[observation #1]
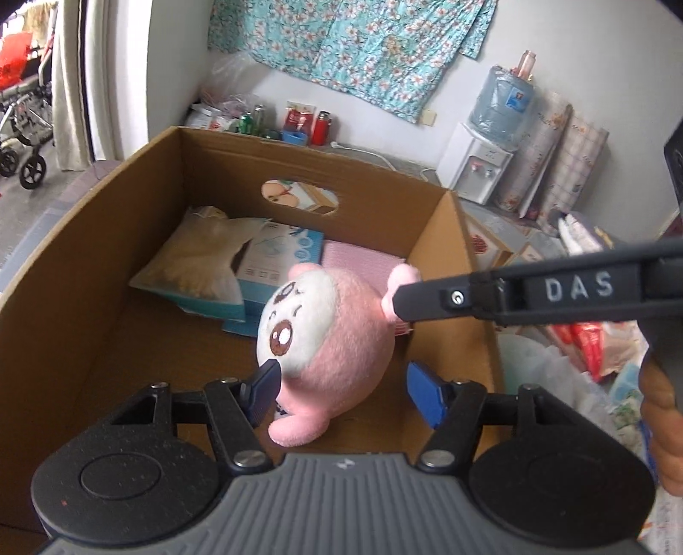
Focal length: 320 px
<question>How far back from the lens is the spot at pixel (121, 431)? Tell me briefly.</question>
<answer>5.8 cm.</answer>
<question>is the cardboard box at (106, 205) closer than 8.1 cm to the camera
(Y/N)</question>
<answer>N.</answer>
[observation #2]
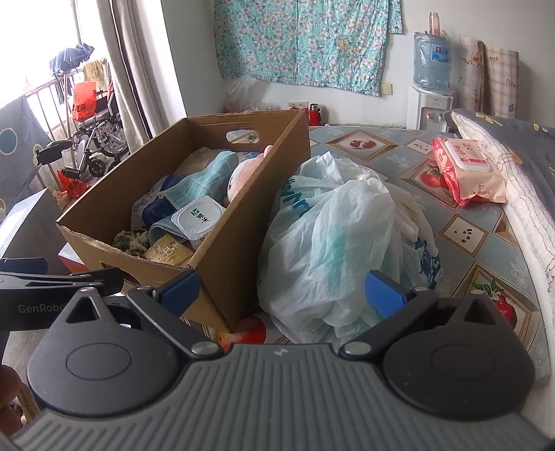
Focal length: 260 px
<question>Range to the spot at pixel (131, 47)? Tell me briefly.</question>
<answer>Close to 119.6 cm.</answer>
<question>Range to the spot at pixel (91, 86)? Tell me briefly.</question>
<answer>151.8 cm or so.</answer>
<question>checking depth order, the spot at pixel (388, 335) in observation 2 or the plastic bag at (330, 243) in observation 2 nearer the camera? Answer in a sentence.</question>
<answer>It's the spot at pixel (388, 335) in observation 2.</answer>
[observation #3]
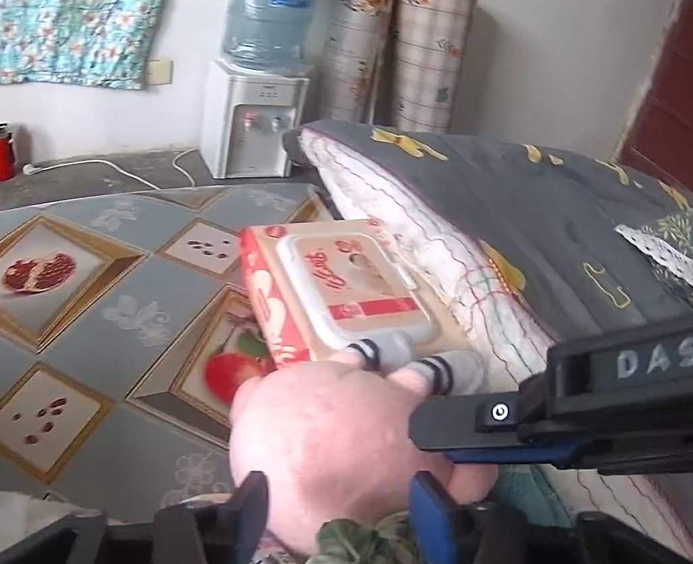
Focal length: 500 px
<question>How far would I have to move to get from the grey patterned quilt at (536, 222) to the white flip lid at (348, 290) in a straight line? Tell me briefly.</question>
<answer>Around 27.5 cm, point to point.</answer>
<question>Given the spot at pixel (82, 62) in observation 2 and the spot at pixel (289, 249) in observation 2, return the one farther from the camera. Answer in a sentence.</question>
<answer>The spot at pixel (82, 62) in observation 2 is further away.</answer>
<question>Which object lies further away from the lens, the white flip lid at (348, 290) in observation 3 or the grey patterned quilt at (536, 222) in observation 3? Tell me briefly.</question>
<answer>Farther: the grey patterned quilt</answer>
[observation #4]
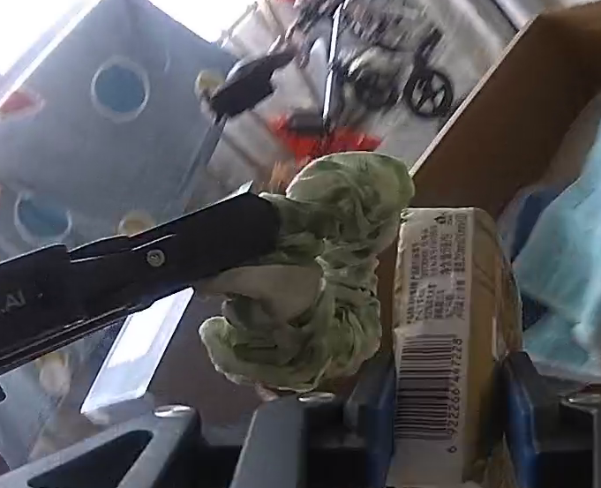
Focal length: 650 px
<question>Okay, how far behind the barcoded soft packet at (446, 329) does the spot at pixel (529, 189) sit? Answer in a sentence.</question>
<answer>The spot at pixel (529, 189) sits 38.8 cm further back.</answer>
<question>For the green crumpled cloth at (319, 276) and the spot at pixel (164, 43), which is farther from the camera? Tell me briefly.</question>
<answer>The spot at pixel (164, 43).</answer>
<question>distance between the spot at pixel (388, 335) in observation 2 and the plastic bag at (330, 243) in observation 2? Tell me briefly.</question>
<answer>About 14.9 cm, straight-line.</answer>
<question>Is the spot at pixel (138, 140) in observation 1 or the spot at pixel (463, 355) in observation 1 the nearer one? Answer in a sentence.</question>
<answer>The spot at pixel (463, 355) in observation 1 is closer to the camera.</answer>
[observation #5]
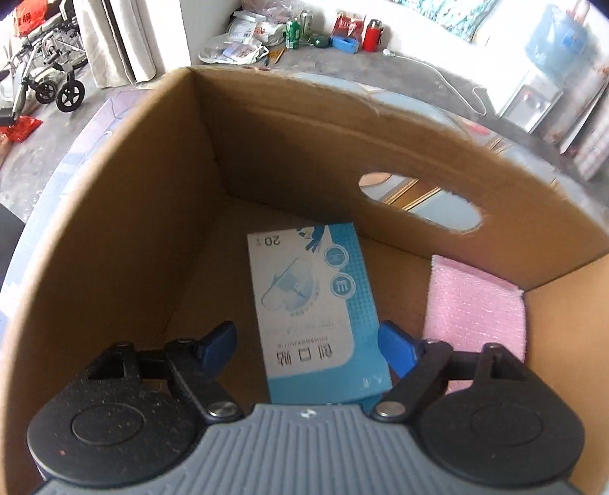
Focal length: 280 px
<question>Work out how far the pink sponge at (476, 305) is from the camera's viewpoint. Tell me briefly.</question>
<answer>Somewhere near 15.8 cm.</answer>
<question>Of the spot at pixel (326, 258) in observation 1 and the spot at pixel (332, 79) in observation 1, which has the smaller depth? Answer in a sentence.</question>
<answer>The spot at pixel (326, 258) in observation 1 is closer.</answer>
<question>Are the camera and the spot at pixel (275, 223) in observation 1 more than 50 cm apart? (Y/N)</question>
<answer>N.</answer>
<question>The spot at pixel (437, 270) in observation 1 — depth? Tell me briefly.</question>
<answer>Depth: 26.2 cm.</answer>
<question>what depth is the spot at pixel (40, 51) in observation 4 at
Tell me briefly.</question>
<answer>Somewhere near 237.8 cm.</answer>
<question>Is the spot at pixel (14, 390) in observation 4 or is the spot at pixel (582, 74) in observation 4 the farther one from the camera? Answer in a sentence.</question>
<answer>The spot at pixel (14, 390) in observation 4 is the more distant one.</answer>
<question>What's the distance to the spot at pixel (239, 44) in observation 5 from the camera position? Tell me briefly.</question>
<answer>Maybe 104.4 cm.</answer>
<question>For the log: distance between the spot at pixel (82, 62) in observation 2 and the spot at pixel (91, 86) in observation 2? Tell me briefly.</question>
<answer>Straight line: 32.6 cm.</answer>
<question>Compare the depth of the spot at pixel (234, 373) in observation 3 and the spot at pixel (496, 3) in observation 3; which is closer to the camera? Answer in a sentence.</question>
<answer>The spot at pixel (234, 373) in observation 3 is closer.</answer>
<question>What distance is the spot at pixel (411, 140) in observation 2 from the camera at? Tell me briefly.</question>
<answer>56.2 cm.</answer>
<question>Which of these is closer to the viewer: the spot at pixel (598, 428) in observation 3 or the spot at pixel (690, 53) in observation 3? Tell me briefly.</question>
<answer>Closer: the spot at pixel (598, 428) in observation 3</answer>
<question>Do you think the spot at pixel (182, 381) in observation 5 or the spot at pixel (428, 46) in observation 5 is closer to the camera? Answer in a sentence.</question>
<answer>That would be the spot at pixel (182, 381) in observation 5.</answer>
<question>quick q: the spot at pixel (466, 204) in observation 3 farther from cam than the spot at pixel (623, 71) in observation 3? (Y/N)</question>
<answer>N.</answer>
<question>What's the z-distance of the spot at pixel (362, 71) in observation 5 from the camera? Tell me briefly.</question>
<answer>Around 109.9 cm.</answer>
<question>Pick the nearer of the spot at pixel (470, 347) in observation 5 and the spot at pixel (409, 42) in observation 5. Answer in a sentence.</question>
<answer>I'd say the spot at pixel (470, 347) in observation 5.</answer>
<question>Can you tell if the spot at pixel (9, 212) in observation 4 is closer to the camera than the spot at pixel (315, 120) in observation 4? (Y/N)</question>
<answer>N.</answer>
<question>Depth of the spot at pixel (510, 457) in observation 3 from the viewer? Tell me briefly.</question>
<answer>Somewhere near 15.6 cm.</answer>
